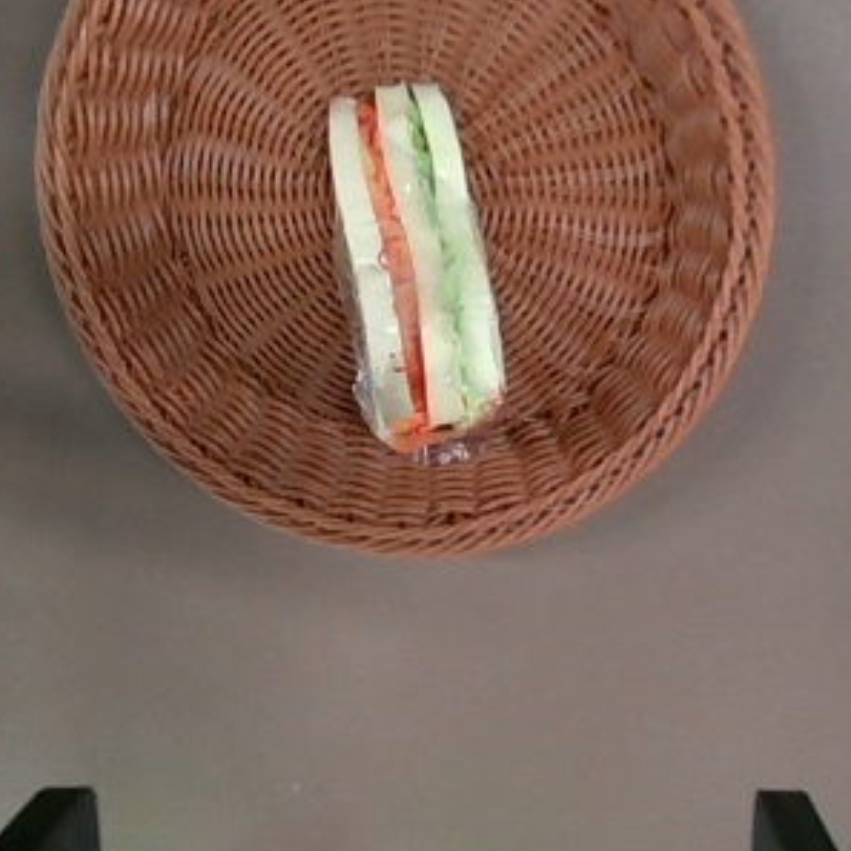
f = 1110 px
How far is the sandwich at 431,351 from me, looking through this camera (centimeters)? Roughly 39.7 centimeters.
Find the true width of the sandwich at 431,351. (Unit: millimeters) Roughly 51 millimeters.
